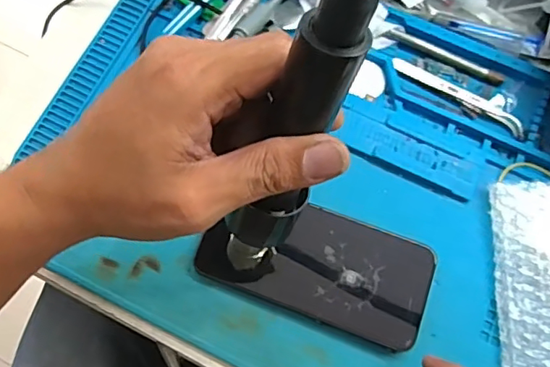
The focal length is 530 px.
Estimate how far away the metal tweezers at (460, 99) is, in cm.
42.9
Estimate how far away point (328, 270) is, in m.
0.38
